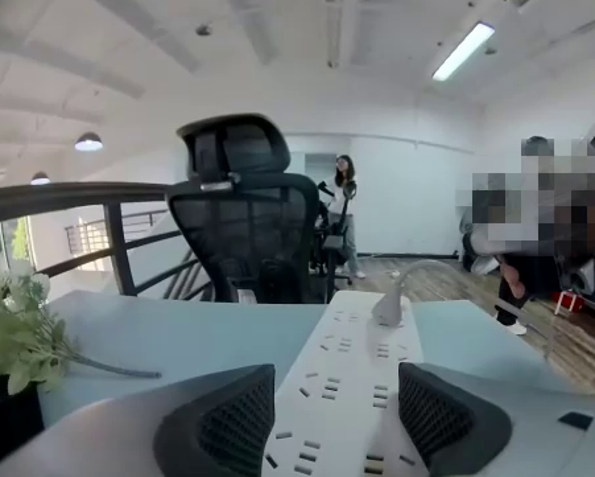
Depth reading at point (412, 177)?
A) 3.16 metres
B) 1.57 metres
A
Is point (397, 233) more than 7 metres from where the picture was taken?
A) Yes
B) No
B
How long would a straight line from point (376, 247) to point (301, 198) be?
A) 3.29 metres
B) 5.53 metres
A
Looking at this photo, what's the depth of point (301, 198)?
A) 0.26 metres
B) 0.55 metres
B
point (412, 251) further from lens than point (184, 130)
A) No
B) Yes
B
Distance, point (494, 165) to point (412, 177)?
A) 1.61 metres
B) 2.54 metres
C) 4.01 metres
A
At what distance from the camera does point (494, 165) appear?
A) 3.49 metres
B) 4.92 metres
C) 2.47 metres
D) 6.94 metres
C
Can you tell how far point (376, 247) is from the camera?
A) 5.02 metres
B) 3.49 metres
B
